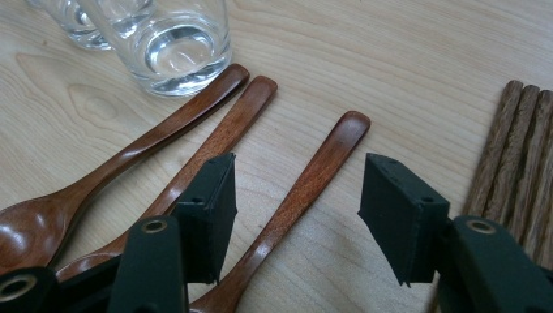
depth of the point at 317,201 0.137 metres
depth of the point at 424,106 0.160 metres
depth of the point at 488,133 0.150 metres
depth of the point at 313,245 0.127 metres
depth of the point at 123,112 0.167 metres
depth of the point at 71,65 0.188 metres
